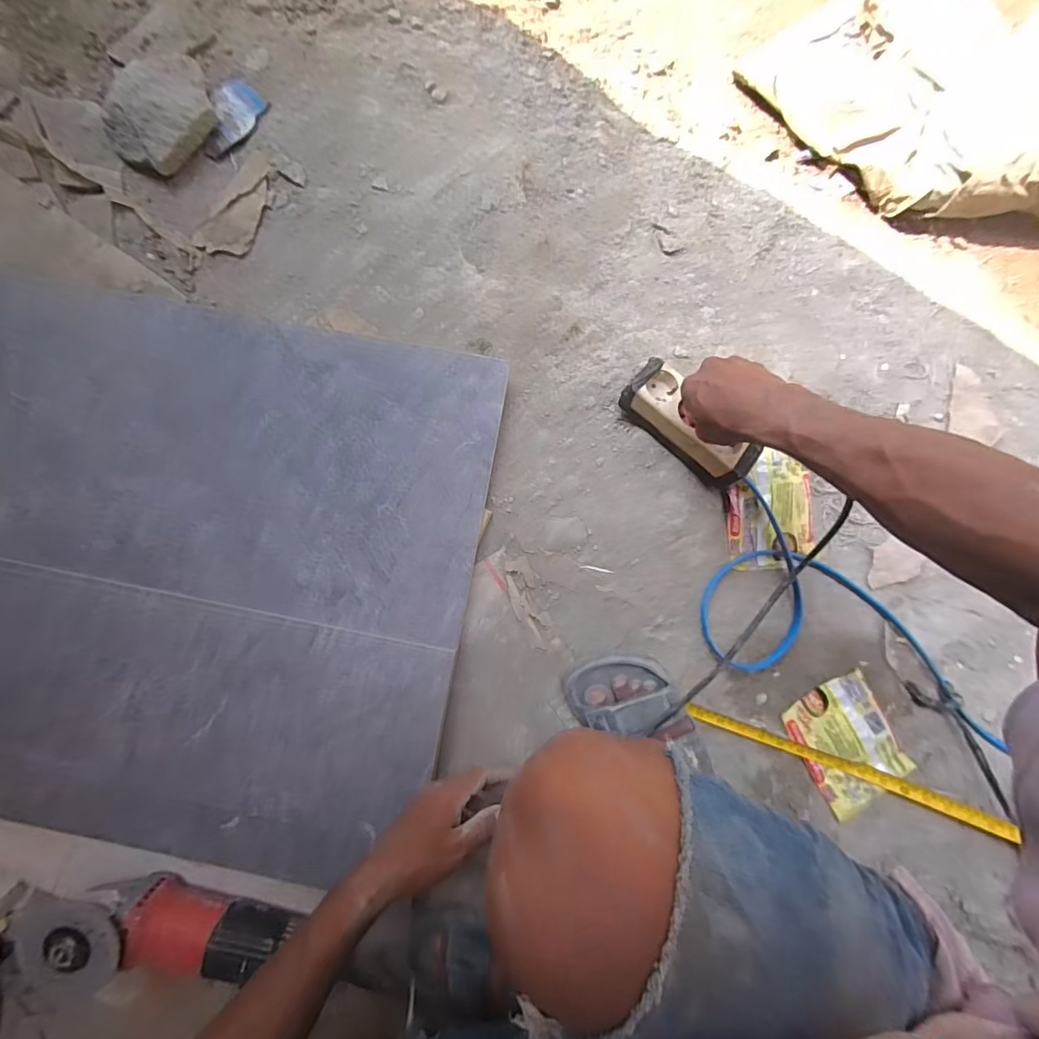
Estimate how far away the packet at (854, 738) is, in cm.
58.4
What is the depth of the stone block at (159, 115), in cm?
56.0
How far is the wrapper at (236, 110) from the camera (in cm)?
59.9
